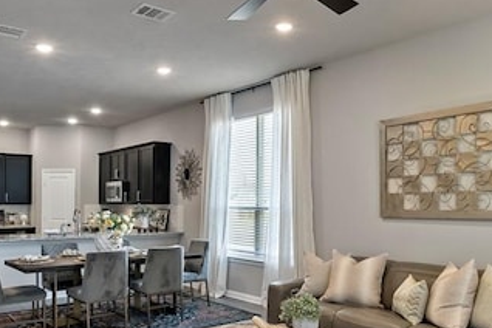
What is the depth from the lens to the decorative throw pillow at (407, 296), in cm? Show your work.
Edge pixels: (412, 274), (412, 325)
Actual span parallel to the image plane ≈ 40.2 cm
Apparent span = 325 − 274 = 51 px
Focal length ≈ 500 px
Depth = focal length × actual span ÷ apparent span = 500 × 40.2 ÷ 51 = 394.1 cm
